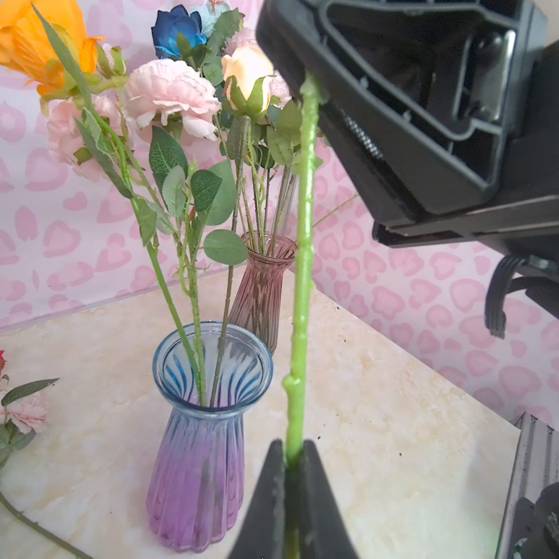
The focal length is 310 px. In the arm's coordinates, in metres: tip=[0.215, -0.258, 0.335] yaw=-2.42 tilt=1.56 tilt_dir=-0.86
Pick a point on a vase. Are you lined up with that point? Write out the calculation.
Vase: at (194, 497)
Where the gripper would land if lowered straight down: (287, 460)
Error right in the picture ~ -0.032 m
Error up in the picture ~ 0.119 m, ignoring height (the point only appears below the landing spot because of the viewpoint)
Picture right, in the arm's axes = (cos(yaw), sin(yaw)) = (cos(-2.42), sin(-2.42)) = (-0.751, -0.661)
Picture up, in the arm's axes = (-sin(yaw), cos(yaw)) = (0.661, -0.751)
Move = error right * picture right + error up * picture up = -0.032 * (-0.751, -0.661) + 0.119 * (0.661, -0.751) = (0.103, -0.068) m
Goal = tip + move = (0.215, -0.258) + (0.103, -0.068) = (0.318, -0.326) m
Length of the move = sqrt(0.103**2 + (-0.068)**2) = 0.123 m
Lined up (within 0.02 m)? 0.123 >= 0.02, so no
